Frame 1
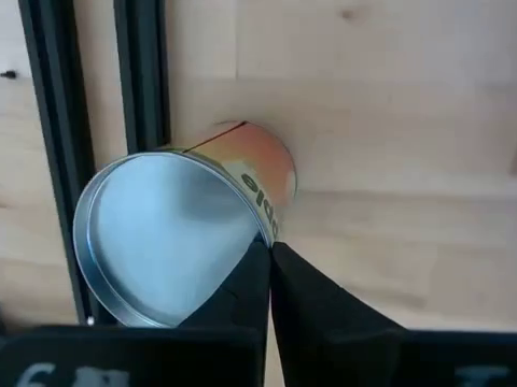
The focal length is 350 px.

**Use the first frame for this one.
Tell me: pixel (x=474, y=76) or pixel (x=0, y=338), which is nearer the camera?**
pixel (x=474, y=76)

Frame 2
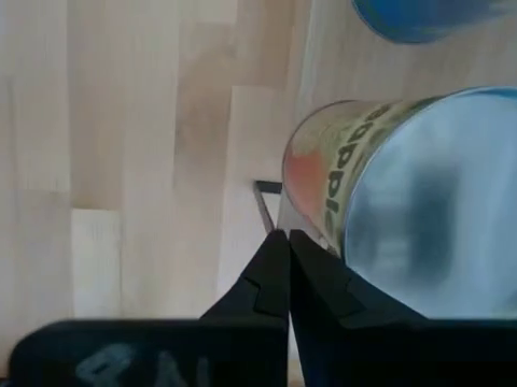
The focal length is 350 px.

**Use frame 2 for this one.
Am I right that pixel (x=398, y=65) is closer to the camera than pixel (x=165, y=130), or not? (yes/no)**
yes

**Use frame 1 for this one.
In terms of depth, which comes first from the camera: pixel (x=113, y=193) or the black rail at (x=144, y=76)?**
pixel (x=113, y=193)

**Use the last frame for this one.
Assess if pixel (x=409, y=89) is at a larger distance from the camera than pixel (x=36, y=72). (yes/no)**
no

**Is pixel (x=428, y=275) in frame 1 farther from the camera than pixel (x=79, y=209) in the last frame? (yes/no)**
no

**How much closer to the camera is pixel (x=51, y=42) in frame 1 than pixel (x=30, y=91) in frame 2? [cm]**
10.6 cm

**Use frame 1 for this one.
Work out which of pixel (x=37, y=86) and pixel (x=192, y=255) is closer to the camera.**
pixel (x=192, y=255)

